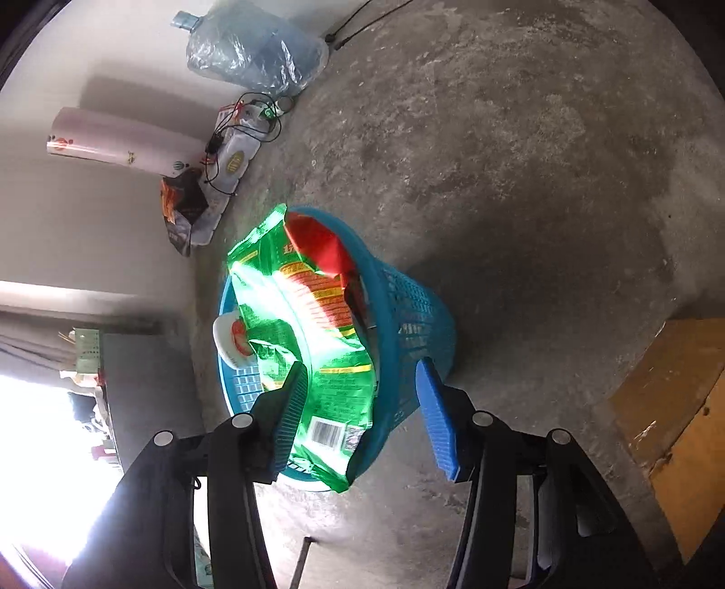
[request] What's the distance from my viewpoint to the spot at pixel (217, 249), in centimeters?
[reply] 85.7 cm
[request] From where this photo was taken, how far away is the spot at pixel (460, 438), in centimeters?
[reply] 7.2 cm
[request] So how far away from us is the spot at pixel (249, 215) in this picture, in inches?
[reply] 28.3 in
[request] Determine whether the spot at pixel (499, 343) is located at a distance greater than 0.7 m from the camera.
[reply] no
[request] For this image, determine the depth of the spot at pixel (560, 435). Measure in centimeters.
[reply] 6.2 cm
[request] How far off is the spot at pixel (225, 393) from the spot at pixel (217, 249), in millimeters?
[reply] 716 mm
